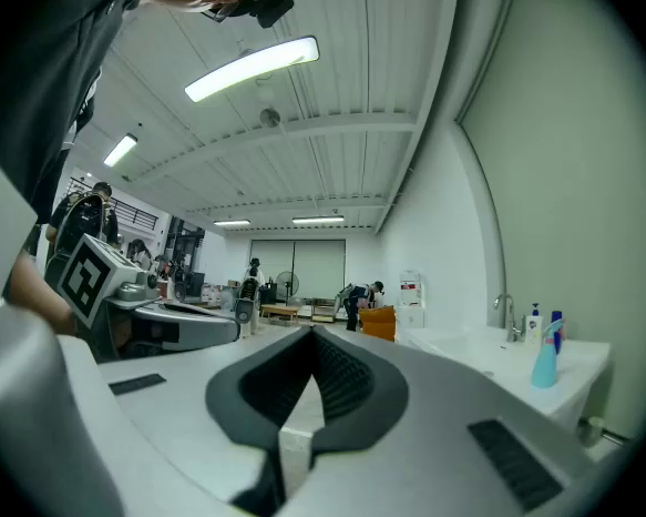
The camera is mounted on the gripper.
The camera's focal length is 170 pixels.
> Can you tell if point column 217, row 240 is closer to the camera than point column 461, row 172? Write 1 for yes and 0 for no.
0
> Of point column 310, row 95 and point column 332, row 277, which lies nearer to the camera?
The closer one is point column 310, row 95.
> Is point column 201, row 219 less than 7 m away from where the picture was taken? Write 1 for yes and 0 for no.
1
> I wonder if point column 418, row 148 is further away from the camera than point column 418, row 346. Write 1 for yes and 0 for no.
1
